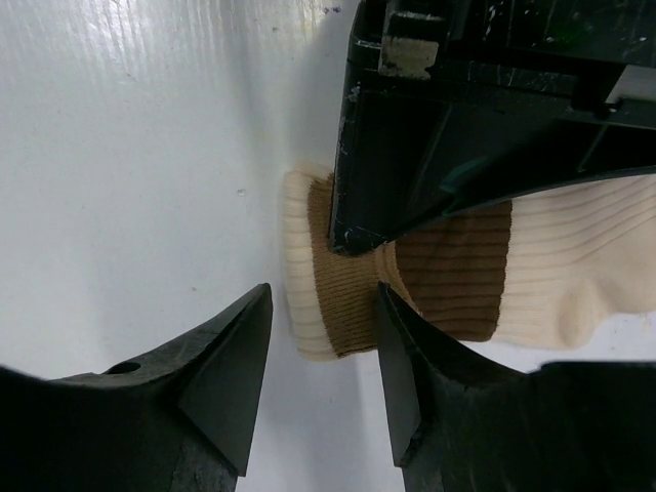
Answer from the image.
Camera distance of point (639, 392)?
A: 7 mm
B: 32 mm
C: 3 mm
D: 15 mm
B: 32 mm

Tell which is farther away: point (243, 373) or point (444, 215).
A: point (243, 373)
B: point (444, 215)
B: point (444, 215)

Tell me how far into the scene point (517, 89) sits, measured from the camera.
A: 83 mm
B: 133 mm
A: 83 mm

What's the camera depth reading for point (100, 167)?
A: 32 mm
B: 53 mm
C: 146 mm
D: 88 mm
C: 146 mm

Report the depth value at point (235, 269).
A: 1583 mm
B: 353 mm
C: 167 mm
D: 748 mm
C: 167 mm

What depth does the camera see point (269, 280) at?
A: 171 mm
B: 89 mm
A: 171 mm

